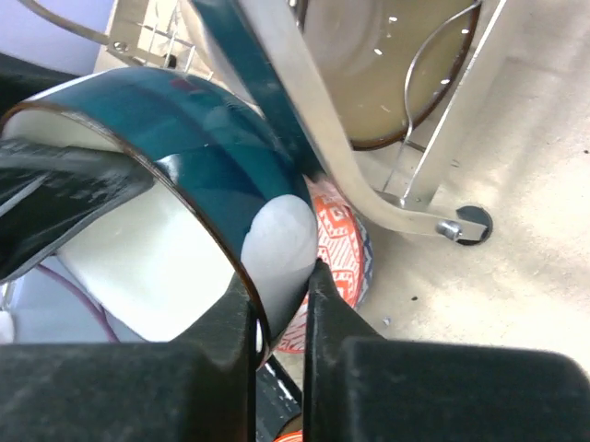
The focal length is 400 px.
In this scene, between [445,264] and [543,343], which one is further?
[445,264]

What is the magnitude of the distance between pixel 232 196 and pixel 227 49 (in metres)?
0.033

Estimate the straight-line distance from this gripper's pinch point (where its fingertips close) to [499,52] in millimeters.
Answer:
133

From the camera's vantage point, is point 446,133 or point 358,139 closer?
point 446,133

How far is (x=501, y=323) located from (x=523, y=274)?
0.098 feet

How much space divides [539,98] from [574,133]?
2.6 cm

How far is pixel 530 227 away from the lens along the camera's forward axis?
218mm

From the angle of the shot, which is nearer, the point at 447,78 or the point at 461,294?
the point at 447,78

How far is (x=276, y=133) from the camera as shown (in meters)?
0.108

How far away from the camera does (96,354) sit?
33mm

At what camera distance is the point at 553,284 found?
0.687 ft

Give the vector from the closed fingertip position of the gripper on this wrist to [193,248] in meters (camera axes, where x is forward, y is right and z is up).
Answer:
(0.019, -0.038, 0.006)

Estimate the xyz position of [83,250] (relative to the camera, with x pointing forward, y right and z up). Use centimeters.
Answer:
(17.2, -9.3, -1.3)

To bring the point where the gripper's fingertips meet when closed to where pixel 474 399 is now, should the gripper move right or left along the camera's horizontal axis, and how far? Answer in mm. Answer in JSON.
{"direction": "right", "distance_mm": 19}

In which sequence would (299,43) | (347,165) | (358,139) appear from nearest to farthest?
(299,43), (347,165), (358,139)

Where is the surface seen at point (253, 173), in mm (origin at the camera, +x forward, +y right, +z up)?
(104, -11, 12)

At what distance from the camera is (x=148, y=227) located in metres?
0.172

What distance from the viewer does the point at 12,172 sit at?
0.127 m

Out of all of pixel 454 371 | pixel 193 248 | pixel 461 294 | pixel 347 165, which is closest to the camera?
pixel 454 371

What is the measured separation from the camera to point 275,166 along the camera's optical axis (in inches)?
4.33

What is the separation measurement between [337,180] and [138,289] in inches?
4.44

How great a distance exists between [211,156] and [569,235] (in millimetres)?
195

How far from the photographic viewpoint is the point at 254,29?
0.235 feet

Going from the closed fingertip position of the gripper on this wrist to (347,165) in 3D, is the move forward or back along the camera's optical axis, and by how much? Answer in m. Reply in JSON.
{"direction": "back", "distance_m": 0.041}

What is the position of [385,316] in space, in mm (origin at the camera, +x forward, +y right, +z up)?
(270, 61, -64)

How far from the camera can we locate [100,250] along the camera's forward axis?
174 mm
